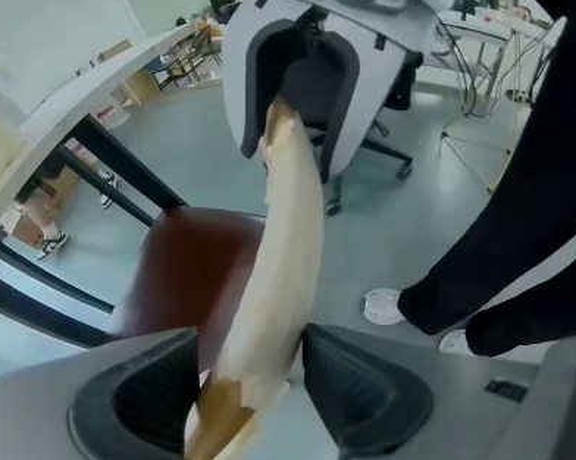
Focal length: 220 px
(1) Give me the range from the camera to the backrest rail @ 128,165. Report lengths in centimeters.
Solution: ~39.0 centimeters
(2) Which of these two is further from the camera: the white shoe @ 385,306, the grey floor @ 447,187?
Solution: the grey floor
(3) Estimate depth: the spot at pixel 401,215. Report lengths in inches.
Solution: ~34.4 inches
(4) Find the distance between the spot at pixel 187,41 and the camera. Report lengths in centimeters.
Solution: ~261.3 centimeters
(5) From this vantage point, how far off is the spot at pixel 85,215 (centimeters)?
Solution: ~120.2 centimeters
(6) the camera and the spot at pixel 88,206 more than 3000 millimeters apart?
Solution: no
